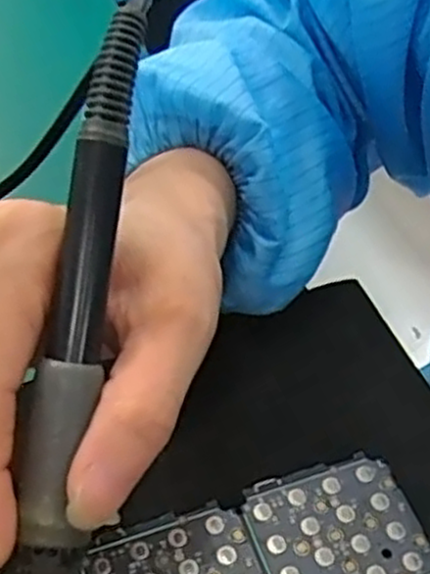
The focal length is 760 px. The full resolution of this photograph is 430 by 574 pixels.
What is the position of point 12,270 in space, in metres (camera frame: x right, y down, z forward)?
(-0.048, -0.004, 0.182)

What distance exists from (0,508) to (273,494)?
0.109 metres

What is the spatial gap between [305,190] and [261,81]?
46 mm

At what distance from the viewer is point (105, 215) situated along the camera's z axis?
0.186 metres

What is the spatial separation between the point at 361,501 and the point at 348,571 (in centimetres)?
2.5

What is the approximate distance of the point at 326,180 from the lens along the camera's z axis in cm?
30.8

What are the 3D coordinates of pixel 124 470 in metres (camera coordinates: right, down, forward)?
(-0.022, 0.044, 0.181)

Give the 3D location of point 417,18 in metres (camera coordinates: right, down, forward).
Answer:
(0.077, -0.102, 0.296)

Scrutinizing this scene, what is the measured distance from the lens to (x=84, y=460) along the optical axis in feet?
0.586

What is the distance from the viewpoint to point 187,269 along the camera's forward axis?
214mm

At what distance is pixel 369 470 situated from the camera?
0.263 m

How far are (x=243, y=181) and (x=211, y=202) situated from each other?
0.026 meters

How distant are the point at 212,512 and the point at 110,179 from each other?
0.124 metres

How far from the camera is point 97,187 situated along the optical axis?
7.27 inches

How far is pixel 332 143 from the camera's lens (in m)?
0.315

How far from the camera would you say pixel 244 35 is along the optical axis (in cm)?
33.8

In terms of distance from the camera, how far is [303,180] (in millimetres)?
306
